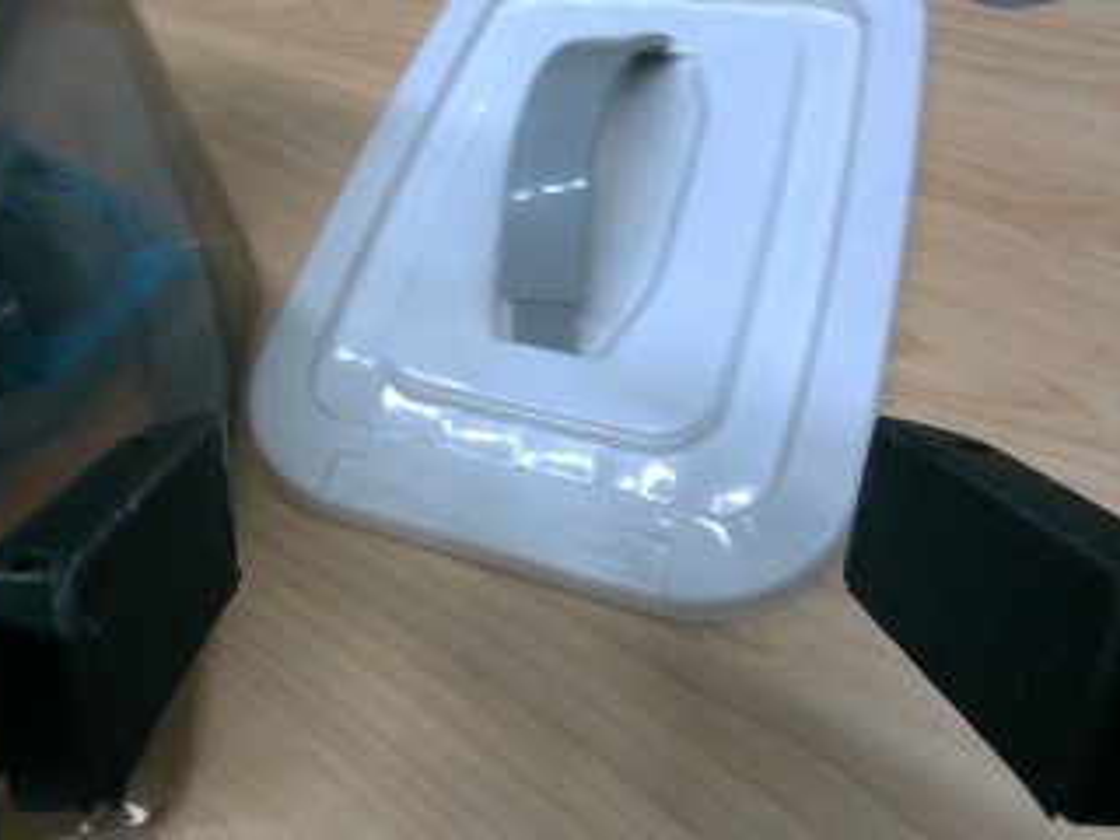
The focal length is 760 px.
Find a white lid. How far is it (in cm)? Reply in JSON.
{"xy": [631, 463], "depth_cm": 19.7}
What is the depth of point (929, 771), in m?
0.161
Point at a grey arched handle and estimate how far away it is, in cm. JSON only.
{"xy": [551, 166], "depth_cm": 19.9}
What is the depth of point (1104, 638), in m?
0.064
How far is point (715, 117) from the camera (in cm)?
24.3
